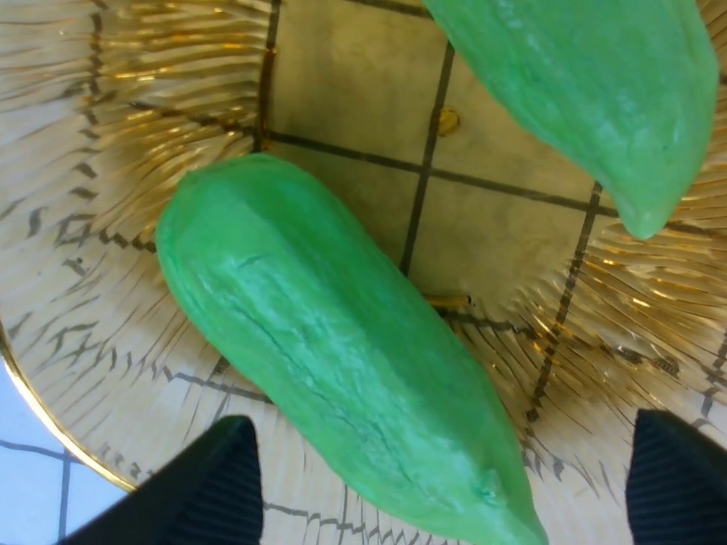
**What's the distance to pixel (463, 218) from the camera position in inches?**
7.6 inches

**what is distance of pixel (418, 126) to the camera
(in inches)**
7.5 inches

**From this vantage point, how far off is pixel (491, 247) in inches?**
7.7 inches

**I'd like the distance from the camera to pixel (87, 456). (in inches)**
9.3 inches

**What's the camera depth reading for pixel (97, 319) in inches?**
8.7 inches

